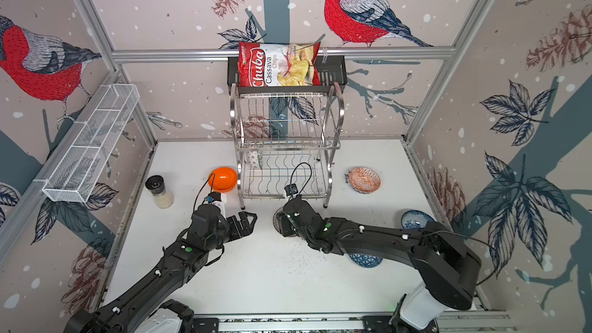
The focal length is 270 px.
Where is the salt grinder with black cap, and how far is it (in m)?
(156, 185), 0.942 m
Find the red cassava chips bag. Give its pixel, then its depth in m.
(260, 64), 0.904 m
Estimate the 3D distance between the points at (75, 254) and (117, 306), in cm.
47.5
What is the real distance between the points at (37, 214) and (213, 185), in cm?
51.4
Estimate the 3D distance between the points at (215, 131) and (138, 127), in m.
0.333
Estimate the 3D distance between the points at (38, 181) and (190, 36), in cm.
63.5
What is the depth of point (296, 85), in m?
0.911
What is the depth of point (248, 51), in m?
0.896
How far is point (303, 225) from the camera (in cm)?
66.6
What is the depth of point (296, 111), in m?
1.197
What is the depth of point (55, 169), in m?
0.671
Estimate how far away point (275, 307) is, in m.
0.796
